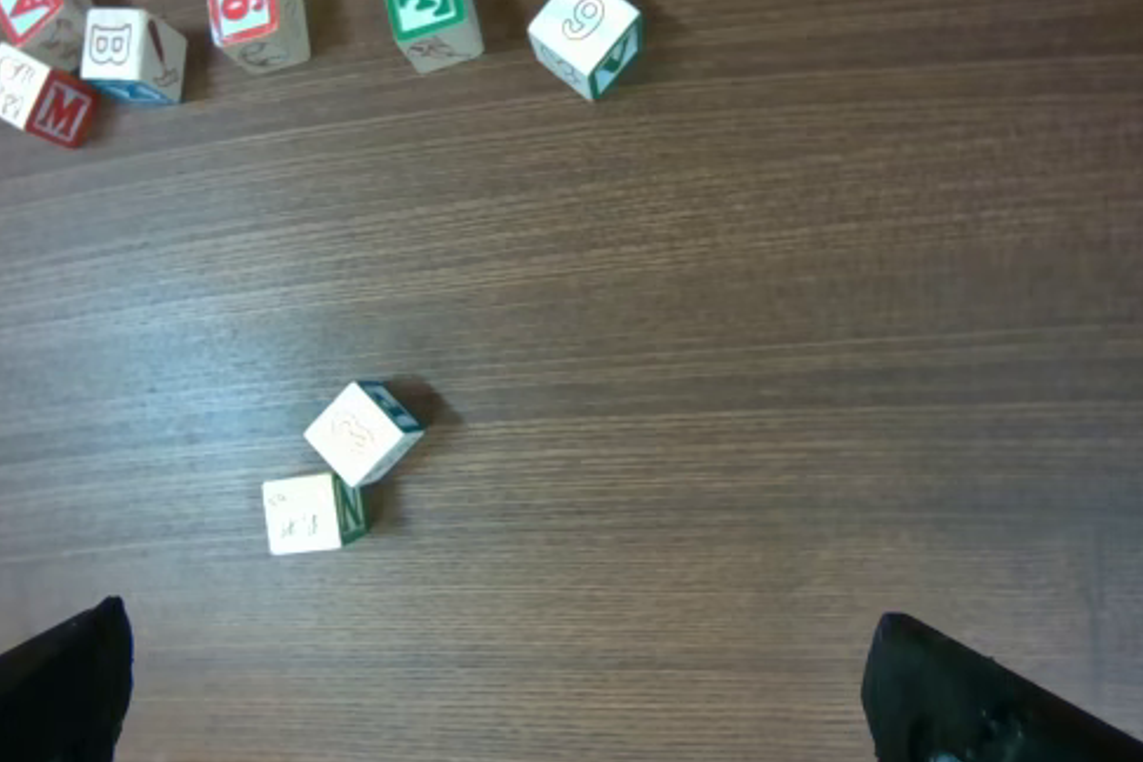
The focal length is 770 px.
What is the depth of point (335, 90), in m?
0.332
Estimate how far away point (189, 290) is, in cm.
34.4
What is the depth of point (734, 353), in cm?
29.7
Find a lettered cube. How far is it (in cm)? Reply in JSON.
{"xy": [429, 3], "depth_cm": 29.2}
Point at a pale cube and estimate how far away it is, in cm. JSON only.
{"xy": [137, 50], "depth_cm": 31.7}
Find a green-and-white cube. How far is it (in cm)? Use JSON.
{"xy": [313, 504], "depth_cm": 29.7}
